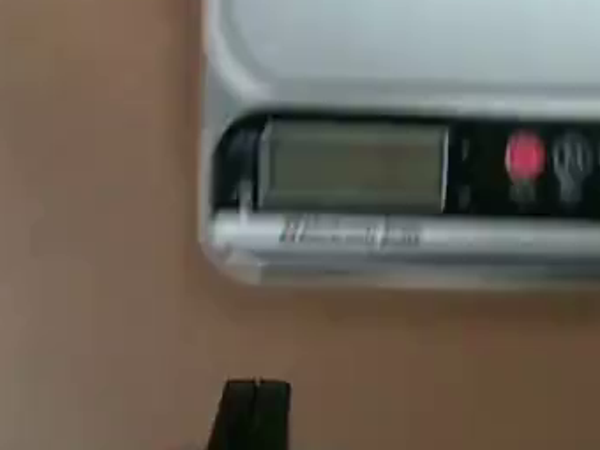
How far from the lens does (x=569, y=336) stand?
23.3cm

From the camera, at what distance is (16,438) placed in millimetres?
230

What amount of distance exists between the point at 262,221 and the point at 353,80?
0.164ft

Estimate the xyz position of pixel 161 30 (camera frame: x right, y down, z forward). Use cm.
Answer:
(-4.4, -6.2, 21.6)

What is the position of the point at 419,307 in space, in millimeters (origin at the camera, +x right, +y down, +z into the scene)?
(40, 27, 230)

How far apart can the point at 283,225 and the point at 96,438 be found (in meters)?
0.099

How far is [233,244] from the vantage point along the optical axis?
205 millimetres

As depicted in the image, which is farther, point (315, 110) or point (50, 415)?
point (50, 415)

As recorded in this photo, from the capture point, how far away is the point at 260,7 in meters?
0.181

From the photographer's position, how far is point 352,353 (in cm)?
23.1

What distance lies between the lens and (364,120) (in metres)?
0.200

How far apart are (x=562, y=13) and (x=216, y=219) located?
0.113 meters

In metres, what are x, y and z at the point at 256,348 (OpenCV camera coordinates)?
(-0.014, 0.041, 0.229)

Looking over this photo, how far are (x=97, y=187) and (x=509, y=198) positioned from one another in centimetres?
12.9

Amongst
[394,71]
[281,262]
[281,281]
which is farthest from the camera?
[281,281]

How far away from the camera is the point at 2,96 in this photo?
0.710ft

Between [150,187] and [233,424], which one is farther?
[150,187]

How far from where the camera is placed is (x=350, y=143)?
0.662ft

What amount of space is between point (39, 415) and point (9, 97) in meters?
0.105

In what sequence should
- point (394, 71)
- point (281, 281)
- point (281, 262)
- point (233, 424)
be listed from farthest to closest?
1. point (281, 281)
2. point (281, 262)
3. point (394, 71)
4. point (233, 424)

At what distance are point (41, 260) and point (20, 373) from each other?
0.127 feet

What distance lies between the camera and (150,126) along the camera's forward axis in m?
0.219
